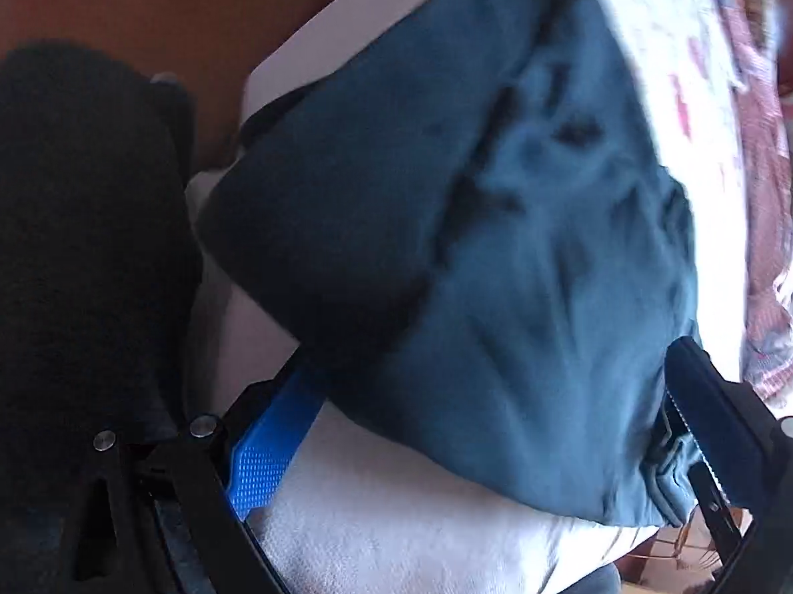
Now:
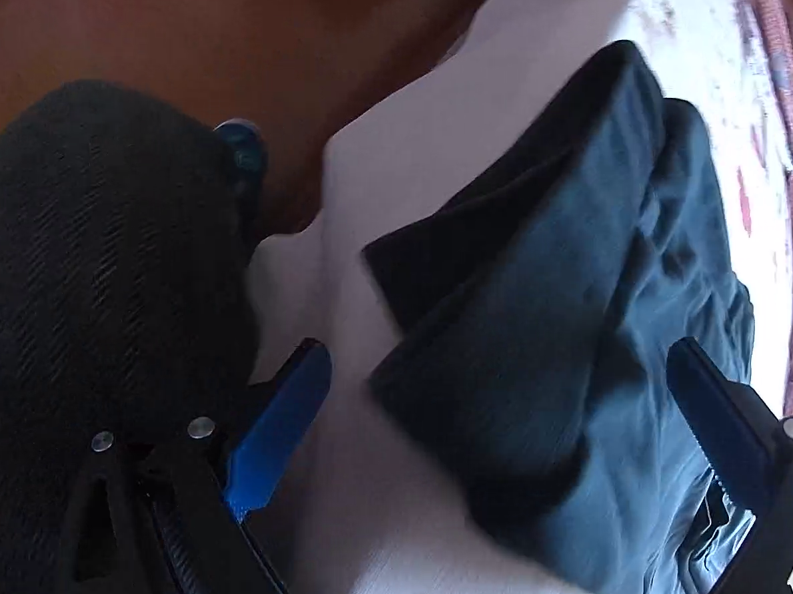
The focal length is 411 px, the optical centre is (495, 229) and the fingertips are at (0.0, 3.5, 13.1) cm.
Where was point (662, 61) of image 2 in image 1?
out of view
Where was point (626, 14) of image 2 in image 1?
out of view
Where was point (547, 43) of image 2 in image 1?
out of view
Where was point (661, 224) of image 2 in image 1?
[554, 91]
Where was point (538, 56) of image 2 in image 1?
out of view
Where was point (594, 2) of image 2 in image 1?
out of view
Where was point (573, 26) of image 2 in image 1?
out of view
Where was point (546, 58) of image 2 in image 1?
out of view
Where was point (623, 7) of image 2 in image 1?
out of view
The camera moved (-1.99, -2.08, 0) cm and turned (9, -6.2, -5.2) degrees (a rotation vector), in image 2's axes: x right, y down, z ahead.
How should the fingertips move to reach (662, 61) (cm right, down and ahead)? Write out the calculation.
In image 1: out of view, so can't triangulate
Estimated depth ≈ 25.5 cm
Right of the camera ≈ 11.7 cm
Down from the camera ≈ -11.9 cm
Offset = (right, down, depth) − fingertips = (11.7, -11.9, 25.5) − (0.0, 3.5, 13.1) = (11.7, -15.4, 12.4) cm
Would closing now pinch that exact spot? no
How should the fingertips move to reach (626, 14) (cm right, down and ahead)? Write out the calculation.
In image 1: out of view, so can't triangulate
Estimated depth ≈ 22.0 cm
Right of the camera ≈ 8.1 cm
Down from the camera ≈ -13.4 cm
Offset = (right, down, depth) − fingertips = (8.1, -13.4, 22.0) − (0.0, 3.5, 13.1) = (8.1, -16.9, 8.9) cm
Would closing now pinch that exact spot? no
